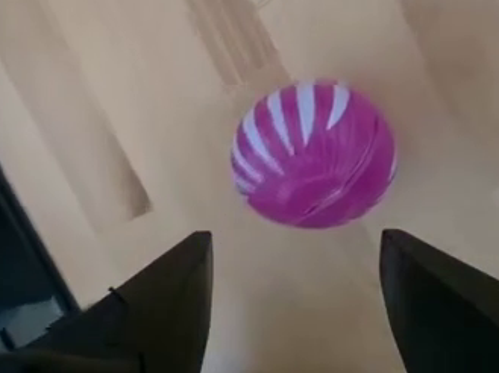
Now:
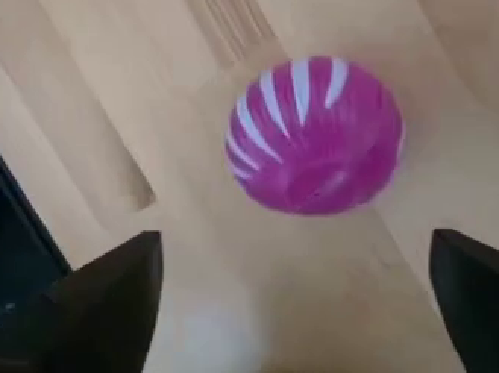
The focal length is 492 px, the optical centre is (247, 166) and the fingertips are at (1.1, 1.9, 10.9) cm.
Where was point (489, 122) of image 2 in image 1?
[471, 149]
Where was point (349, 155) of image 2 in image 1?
[346, 173]
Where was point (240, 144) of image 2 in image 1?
[246, 158]
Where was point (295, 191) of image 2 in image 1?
[294, 204]
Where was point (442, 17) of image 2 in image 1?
[434, 53]
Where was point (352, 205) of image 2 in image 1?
[345, 220]
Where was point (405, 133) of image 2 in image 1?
[396, 156]
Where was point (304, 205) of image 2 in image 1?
[301, 218]
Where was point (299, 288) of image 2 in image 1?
[287, 298]
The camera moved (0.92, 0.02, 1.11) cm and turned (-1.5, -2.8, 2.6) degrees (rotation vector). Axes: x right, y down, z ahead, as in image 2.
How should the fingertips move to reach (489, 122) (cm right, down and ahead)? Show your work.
Same point in image 1: (471, 149)
Lens distortion: small
Without the rotation = (471, 149) rotated by (1.5, 2.8, -2.6) degrees = (500, 125)
Disparity in x = 500 - 489 = 11 px
Pixels from centre = 500 - 247 = 253 px
Depth = (focal length * move right - pixels from centre * move ahead) / disparity = (492 * 0.92 - 253 * 1.11) / 11 = (452.64 - 280.83) / 11 = 171.81 / 11 = 15.6 cm
Right of the camera = (x - centre x) * depth / focal length = (489 - 247) * 15.6 / 492 = 7.7 cm
Down from the camera = (y - centre y) * depth / focal length = (122 - 166) * 15.6 / 492 = -1.4 cm
Offset = (right, down, depth) - fingertips = (7.7, -1.4, 15.6) - (1.1, 1.9, 10.9) = (6.6, -3.3, 4.7) cm
Between the fingers? no
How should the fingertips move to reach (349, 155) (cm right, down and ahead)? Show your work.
Same point in image 1: (346, 173)
Lens distortion: small
Without the rotation = (346, 173) rotated by (1.5, 2.8, -2.6) degrees = (371, 155)
Disparity in x = 371 - 349 = 22 px
Pixels from centre = 371 - 247 = 124 px
Depth = (focal length * move right - pixels from centre * move ahead) / disparity = (492 * 0.92 - 124 * 1.11) / 22 = (452.64 - 137.64) / 22 = 315 / 22 = 14.3 cm
Right of the camera = (x - centre x) * depth / focal length = (349 - 247) * 14.3 / 492 = 3.0 cm
Down from the camera = (y - centre y) * depth / focal length = (155 - 166) * 14.3 / 492 = -0.3 cm
Offset = (right, down, depth) - fingertips = (3.0, -0.3, 14.3) - (1.1, 1.9, 10.9) = (1.9, -2.2, 3.4) cm
Between the fingers? no
